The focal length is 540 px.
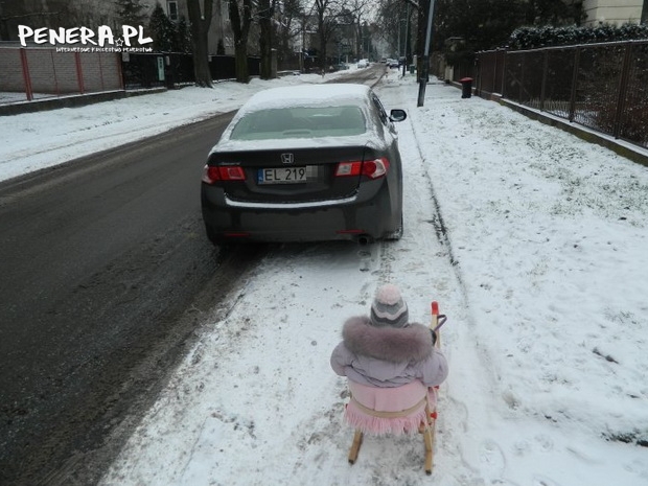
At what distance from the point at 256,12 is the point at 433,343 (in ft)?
131

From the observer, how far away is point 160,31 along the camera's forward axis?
38062 mm

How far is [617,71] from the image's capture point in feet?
30.0

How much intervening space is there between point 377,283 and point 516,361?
1.44 meters

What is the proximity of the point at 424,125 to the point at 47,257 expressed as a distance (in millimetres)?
10824

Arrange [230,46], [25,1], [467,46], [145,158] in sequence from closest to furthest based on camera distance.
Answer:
[145,158]
[467,46]
[25,1]
[230,46]

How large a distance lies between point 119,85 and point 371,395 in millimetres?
23874

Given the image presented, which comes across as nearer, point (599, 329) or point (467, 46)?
point (599, 329)

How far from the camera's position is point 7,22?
101ft

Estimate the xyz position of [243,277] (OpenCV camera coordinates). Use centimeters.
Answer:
(-72, 31, 479)

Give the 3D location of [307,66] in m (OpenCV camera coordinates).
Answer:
(-2.25, -24.46, 74.87)

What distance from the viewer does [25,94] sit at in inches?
695

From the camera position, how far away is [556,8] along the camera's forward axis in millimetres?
23563

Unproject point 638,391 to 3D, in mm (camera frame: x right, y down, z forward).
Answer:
(1671, 790, 2877)

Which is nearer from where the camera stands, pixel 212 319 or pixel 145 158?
pixel 212 319

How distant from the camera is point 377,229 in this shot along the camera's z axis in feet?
15.1

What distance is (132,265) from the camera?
510 cm

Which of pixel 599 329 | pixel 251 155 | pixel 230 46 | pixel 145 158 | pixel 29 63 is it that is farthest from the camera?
pixel 230 46

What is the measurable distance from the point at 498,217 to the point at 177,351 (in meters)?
3.73

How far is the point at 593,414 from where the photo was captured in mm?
2756

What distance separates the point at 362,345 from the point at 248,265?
2.88 metres

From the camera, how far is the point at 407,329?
2.33m

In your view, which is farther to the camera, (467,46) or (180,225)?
(467,46)
